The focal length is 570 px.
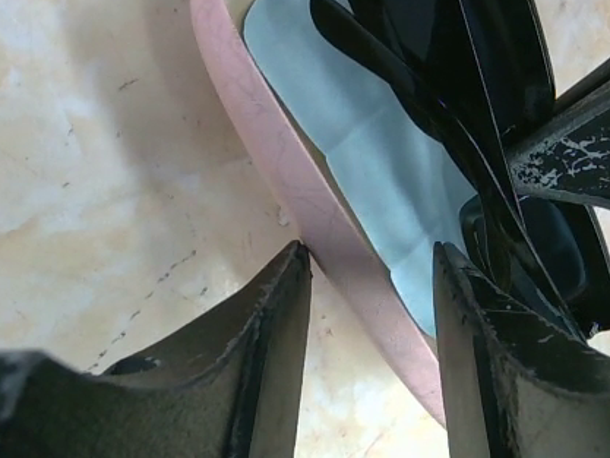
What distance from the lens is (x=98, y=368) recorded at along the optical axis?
165 millimetres

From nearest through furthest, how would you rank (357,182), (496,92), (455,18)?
(455,18) < (496,92) < (357,182)

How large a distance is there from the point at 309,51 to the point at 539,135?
2.70 inches

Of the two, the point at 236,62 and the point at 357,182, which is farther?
the point at 357,182

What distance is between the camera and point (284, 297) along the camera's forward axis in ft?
0.359

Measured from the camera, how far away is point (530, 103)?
0.149 m

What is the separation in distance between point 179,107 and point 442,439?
0.168 m

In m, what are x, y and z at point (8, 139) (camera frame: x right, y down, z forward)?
(-0.072, -0.022, 0.147)

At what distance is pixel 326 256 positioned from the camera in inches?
5.88

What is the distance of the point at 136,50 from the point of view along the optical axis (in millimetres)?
158

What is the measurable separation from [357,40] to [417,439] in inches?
6.35

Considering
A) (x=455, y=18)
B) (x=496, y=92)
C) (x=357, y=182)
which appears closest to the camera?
(x=455, y=18)

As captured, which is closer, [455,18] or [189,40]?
[455,18]

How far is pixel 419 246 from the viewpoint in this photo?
0.184 m

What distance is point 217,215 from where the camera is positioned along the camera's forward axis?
176 millimetres

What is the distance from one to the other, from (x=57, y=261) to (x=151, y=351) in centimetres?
8.3

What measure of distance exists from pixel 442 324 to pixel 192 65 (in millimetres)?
101

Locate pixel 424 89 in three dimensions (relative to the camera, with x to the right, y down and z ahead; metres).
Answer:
(0.030, -0.035, 0.138)

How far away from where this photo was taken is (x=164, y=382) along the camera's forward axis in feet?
0.217

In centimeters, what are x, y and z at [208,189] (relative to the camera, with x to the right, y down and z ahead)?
(-2.8, -1.2, 17.3)

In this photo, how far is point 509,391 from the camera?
2.53 inches

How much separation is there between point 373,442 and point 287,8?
157 mm

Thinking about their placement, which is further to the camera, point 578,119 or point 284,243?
point 284,243
